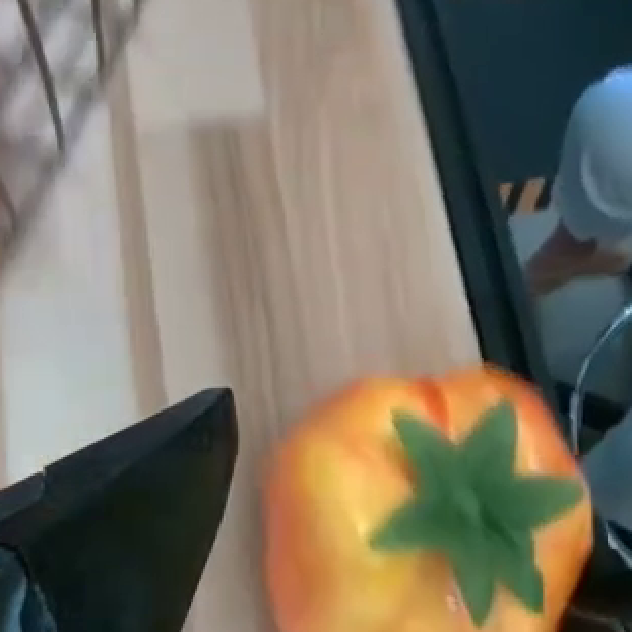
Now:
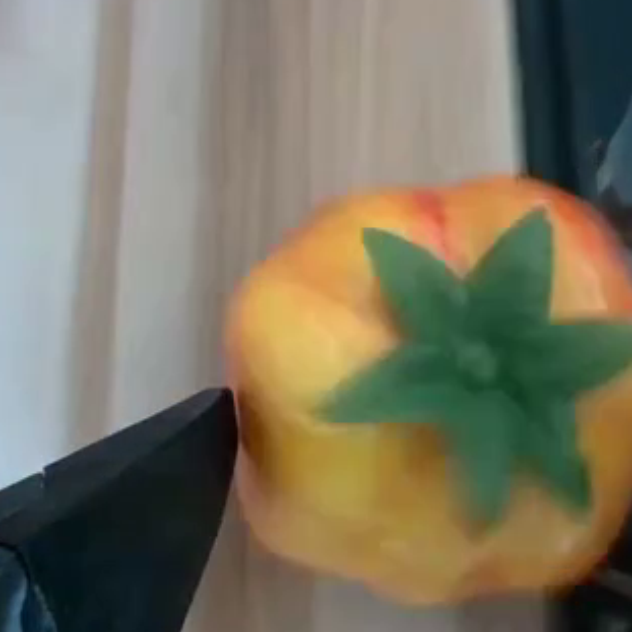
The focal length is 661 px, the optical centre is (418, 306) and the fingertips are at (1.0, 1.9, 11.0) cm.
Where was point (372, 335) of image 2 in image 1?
[393, 483]
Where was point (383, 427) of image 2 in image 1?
[400, 552]
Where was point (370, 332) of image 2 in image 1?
[391, 481]
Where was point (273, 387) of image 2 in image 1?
[318, 521]
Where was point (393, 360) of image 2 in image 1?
[407, 502]
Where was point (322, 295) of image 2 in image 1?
[353, 451]
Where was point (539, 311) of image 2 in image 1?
[508, 469]
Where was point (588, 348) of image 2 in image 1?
[540, 496]
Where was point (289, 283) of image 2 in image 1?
[328, 441]
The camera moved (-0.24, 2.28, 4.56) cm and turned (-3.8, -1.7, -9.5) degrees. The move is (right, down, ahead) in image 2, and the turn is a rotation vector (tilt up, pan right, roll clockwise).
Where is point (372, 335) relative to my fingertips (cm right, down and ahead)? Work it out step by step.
Same point in image 1: (393, 483)
Lens distortion: small
Corrected for the turn = (393, 483) rotated by (3.8, 1.7, 9.5) degrees = (388, 432)
Shift in y = 432 - 335 = 97 px
Pixels from centre = 432 - 306 = 126 px
Depth = (focal length * move down - pixels from centre * move ahead) / shift = (661 * 2.28 - 126 * 4.56) / 97 = (1507.08 - 574.56) / 97 = 932.52 / 97 = 9.6 cm
Right of the camera = (x - centre x) * depth / focal length = (372 - 418) * 9.6 / 661 = -0.7 cm
Down from the camera = (y - centre y) * depth / focal length = (335 - 306) * 9.6 / 661 = 0.4 cm
Offset = (right, down, depth) - fingertips = (-0.7, 0.4, 9.6) - (1.0, 1.9, 11.0) = (-1.7, -1.5, -1.4) cm
Between the fingers? no
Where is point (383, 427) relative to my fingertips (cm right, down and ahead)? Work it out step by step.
Same point in image 1: (400, 552)
Lens distortion: small
Corrected for the turn = (400, 552) rotated by (3.8, 1.7, 9.5) degrees = (384, 499)
Shift in y = 499 - 427 = 72 px
Pixels from centre = 499 - 306 = 193 px
Depth = (focal length * move down - pixels from centre * move ahead) / shift = (661 * 2.28 - 193 * 4.56) / 72 = (1507.08 - 880.08) / 72 = 627 / 72 = 8.7 cm
Right of the camera = (x - centre x) * depth / focal length = (383 - 418) * 8.7 / 661 = -0.5 cm
Down from the camera = (y - centre y) * depth / focal length = (427 - 306) * 8.7 / 661 = 1.6 cm
Offset = (right, down, depth) - fingertips = (-0.5, 1.6, 8.7) - (1.0, 1.9, 11.0) = (-1.5, -0.3, -2.3) cm
Between the fingers? maybe
